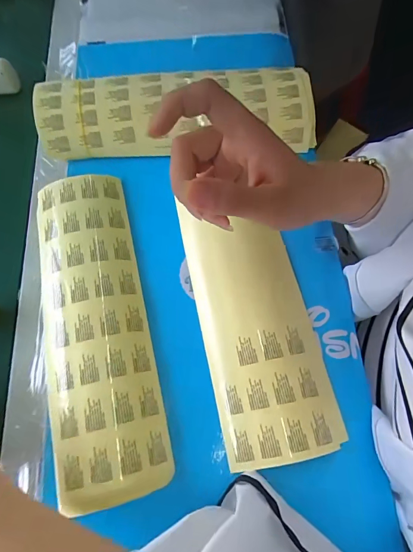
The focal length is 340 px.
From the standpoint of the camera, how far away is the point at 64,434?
0.918ft

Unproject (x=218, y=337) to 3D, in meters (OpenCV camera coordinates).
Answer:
(0.011, 0.057, 0.313)

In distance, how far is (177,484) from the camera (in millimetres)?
277

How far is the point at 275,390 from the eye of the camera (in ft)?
0.950

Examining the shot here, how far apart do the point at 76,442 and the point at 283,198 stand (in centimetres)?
24.8

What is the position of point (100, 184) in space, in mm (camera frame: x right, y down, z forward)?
(-117, -100, 369)

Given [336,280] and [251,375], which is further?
[336,280]

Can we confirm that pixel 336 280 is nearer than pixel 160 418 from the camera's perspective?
No

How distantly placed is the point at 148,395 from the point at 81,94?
0.333 metres

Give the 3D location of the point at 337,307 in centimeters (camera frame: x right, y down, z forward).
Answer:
(13.9, 3.3, 35.5)

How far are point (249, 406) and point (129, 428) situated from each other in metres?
0.103

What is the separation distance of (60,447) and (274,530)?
0.179 metres

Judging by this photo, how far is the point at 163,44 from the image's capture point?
47.8cm

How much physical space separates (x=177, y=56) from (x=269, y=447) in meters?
0.522

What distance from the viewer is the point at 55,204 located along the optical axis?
0.358m

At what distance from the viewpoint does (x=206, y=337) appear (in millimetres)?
321

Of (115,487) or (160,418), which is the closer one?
(115,487)

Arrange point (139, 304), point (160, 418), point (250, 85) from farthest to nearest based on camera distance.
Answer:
point (250, 85) → point (139, 304) → point (160, 418)

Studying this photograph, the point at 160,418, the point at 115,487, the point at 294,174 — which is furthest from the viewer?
the point at 160,418

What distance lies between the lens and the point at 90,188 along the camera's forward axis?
14.40 inches

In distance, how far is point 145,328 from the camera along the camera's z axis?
323 millimetres

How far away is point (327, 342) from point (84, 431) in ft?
0.754

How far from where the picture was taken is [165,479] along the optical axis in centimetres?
27.6
